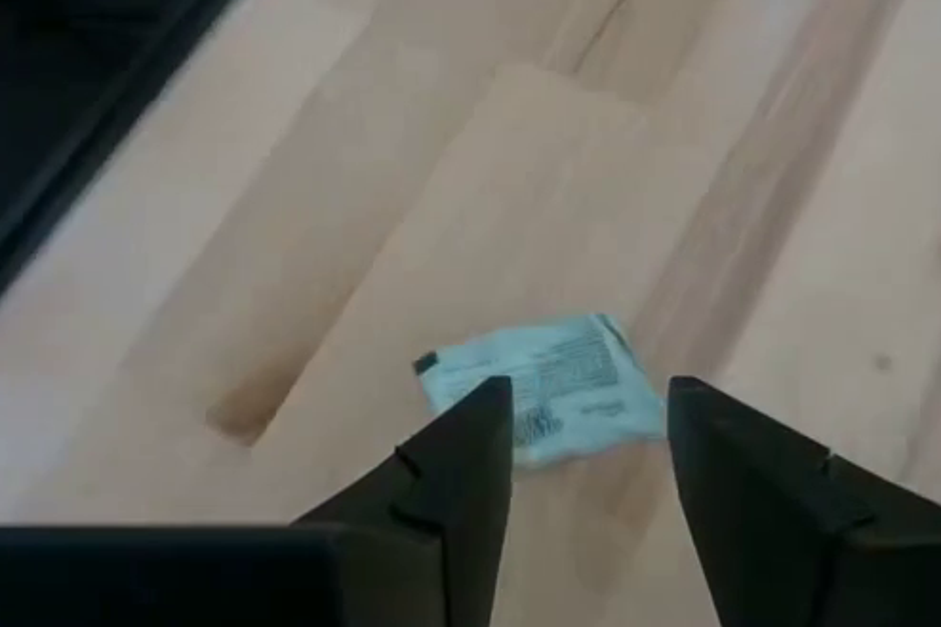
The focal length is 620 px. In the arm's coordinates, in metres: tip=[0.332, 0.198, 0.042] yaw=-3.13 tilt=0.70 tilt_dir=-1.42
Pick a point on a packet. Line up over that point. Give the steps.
Packet: at (545, 391)
Spot straight below the gripper: (592, 429)
Offset right in the picture: about -0.012 m
Offset up in the picture: about 0.010 m
Picture right, in the arm's axes = (cos(yaw), sin(yaw)) = (cos(-3.13), sin(-3.13)) = (-1.000, -0.012)
Picture up, in the arm's axes = (-sin(yaw), cos(yaw)) = (0.012, -1.000)
Move = offset right * picture right + offset up * picture up = -0.012 * (-1.000, -0.012) + 0.010 * (0.012, -1.000) = (0.012, -0.010) m
Goal = tip + move = (0.332, 0.198) + (0.012, -0.010) = (0.344, 0.188) m
Length of the move = sqrt(0.012^2 + (-0.010)^2) = 0.016 m
Already lined up (within 0.02 m)? 0.016 < 0.02, so yes
